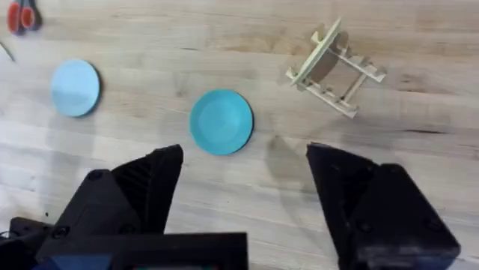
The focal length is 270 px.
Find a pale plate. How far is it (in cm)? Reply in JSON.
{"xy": [75, 88], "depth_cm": 55.1}
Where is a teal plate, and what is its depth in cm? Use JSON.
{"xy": [221, 122], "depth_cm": 48.0}
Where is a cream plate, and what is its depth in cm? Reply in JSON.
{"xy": [317, 55], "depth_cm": 34.7}
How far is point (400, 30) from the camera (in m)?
0.420
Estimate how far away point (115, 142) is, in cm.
53.4
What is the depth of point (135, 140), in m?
0.524
